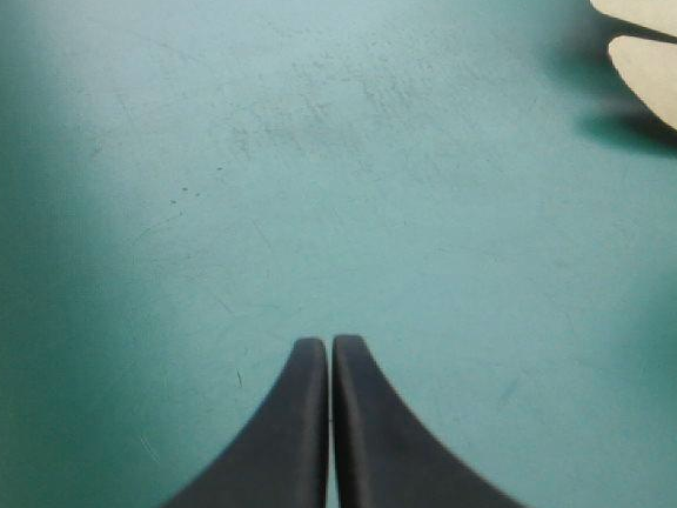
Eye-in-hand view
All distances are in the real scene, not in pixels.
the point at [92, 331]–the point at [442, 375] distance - 0.201 m
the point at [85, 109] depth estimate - 0.451 m
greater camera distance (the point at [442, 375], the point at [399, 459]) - the point at [442, 375]
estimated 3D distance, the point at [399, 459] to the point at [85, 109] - 0.451 m
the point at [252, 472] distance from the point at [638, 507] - 0.285 m
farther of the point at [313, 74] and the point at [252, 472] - the point at [313, 74]
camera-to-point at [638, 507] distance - 0.292 m
